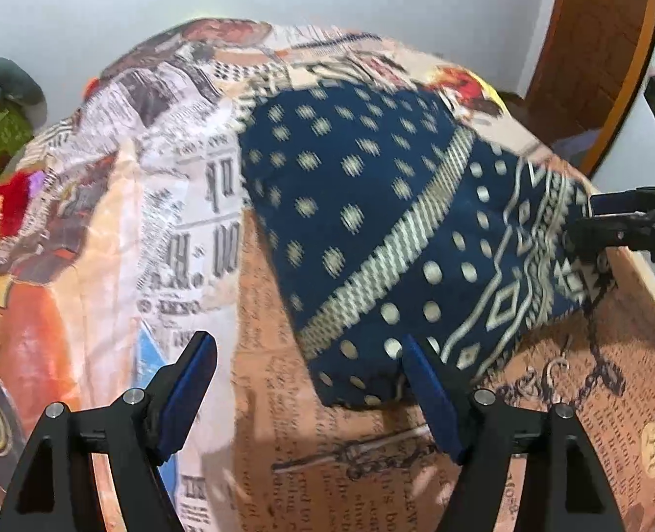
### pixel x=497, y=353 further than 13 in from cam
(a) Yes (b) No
b

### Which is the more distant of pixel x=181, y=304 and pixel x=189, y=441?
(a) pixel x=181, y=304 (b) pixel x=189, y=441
a

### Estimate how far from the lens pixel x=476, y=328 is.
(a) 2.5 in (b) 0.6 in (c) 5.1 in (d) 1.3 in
c

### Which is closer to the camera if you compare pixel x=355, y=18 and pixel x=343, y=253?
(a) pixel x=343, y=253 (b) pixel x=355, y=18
a

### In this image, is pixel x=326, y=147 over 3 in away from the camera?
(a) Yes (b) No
a

